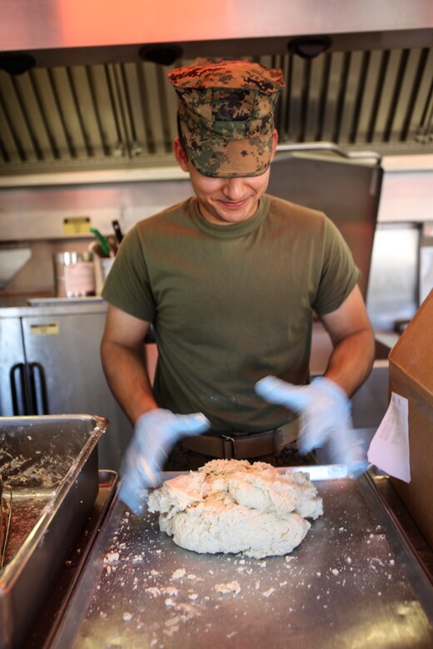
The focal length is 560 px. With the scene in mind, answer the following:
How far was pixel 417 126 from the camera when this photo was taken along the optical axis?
301cm

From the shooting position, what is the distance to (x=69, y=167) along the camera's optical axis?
10.2 ft

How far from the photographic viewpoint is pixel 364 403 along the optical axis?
8.15ft

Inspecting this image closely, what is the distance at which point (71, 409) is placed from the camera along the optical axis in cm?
269

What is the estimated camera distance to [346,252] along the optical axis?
1.53 metres

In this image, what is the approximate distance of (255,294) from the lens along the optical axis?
144cm

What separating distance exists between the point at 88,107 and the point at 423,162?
5.97 feet

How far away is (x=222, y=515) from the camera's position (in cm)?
94

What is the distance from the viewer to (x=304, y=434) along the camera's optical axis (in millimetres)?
1245

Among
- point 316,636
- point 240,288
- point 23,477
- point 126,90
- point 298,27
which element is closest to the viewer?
point 316,636

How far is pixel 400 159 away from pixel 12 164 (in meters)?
2.15

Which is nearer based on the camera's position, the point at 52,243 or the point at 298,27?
the point at 298,27

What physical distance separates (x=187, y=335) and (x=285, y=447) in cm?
39

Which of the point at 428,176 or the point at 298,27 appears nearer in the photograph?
the point at 298,27

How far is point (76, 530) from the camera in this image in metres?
0.93

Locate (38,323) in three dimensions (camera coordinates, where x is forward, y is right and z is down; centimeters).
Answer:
(261, -83, -1)

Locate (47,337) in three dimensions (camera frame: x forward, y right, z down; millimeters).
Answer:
(2633, -800, 61)

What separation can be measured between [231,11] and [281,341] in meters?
1.27

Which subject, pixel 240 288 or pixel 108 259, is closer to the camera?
pixel 240 288

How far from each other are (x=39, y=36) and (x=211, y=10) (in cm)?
62

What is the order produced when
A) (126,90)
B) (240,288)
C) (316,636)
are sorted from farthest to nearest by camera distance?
(126,90) → (240,288) → (316,636)

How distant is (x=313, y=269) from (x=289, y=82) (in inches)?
69.0

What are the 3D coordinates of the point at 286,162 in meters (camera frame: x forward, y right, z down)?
(2.73, 0.34, -0.79)
